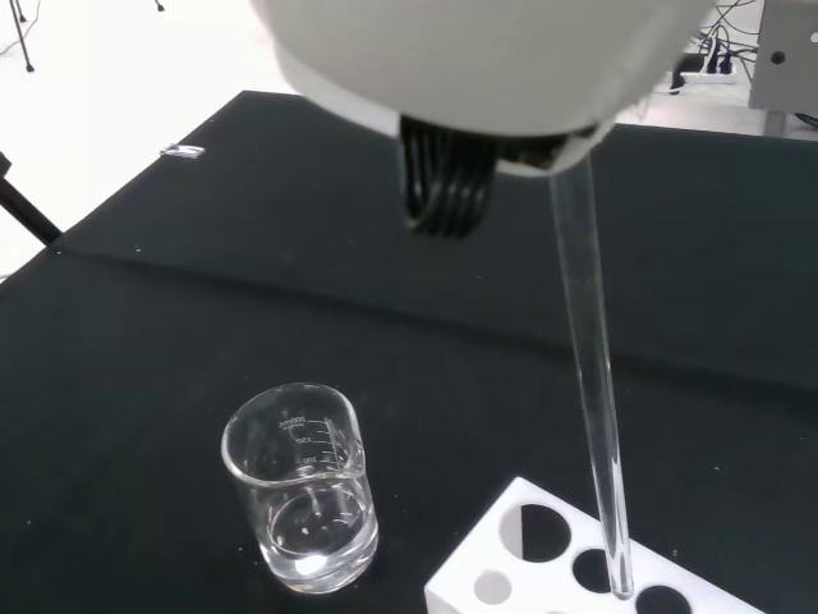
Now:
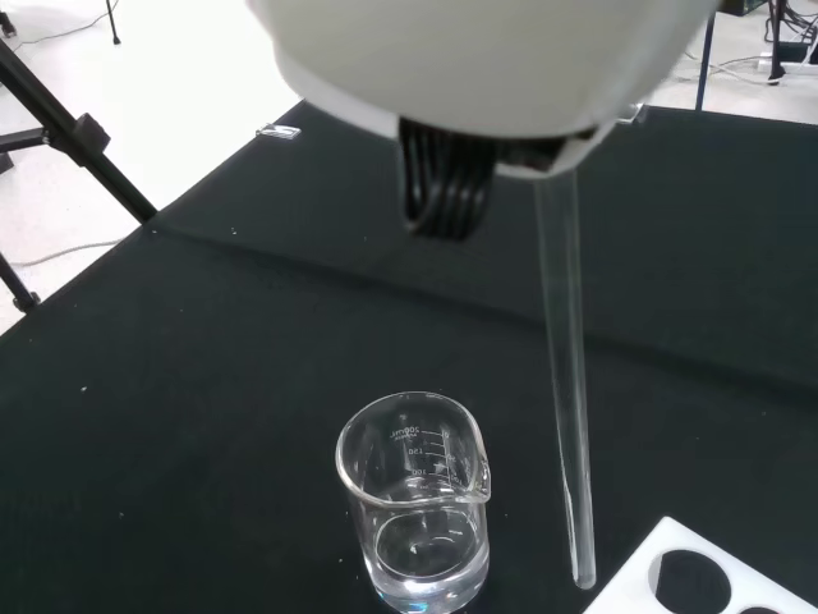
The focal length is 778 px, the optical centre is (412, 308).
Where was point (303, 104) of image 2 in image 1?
[209, 122]
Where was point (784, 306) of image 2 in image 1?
[647, 293]
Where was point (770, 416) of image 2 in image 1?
[632, 391]
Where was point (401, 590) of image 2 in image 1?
[296, 570]
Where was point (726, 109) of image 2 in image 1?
[631, 118]
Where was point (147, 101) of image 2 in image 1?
[63, 128]
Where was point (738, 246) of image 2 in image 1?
[609, 241]
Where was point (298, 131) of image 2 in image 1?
[202, 150]
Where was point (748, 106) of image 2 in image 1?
[651, 115]
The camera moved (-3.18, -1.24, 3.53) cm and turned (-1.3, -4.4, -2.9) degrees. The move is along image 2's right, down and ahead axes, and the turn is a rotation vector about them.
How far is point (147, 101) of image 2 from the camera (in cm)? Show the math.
In image 1: (63, 128)
Lens distortion: small
Without the rotation = (63, 128) rotated by (1.3, 4.4, 2.9) degrees = (140, 99)
Shift in x = 140 - 147 = -7 px, too small to triangulate
Depth by eye ≈ 263.3 cm
